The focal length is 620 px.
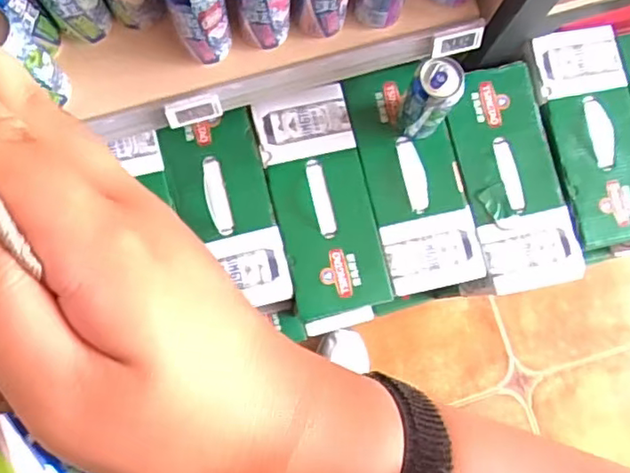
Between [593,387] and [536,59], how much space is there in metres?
0.827

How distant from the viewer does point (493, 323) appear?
141.6 cm

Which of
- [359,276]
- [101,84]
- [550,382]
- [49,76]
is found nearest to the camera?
[49,76]

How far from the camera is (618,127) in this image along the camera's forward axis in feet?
3.067

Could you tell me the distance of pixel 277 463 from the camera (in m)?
0.193

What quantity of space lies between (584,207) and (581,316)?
62.8cm

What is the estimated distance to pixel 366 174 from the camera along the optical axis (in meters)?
0.919

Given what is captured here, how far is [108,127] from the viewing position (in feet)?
2.598

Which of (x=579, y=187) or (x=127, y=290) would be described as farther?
(x=579, y=187)

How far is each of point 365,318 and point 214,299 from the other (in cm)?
108.0

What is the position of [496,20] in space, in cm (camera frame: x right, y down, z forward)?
(25.2, -29.9, 85.0)

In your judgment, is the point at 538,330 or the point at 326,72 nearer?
the point at 326,72

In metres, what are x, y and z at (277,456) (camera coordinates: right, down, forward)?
(-0.012, 0.069, 0.193)

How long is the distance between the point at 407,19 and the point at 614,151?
0.388 meters

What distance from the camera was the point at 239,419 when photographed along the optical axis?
0.186 m

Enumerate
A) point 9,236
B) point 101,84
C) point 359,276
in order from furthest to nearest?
1. point 359,276
2. point 101,84
3. point 9,236

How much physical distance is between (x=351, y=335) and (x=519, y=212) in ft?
1.856

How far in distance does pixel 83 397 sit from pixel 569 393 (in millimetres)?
1444

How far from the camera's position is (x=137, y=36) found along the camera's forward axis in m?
0.806

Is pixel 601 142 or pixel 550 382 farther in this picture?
pixel 550 382

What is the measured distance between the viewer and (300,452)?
0.642 feet

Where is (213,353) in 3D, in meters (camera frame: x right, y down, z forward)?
(-0.030, 0.034, 0.181)

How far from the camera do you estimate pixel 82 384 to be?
0.532ft
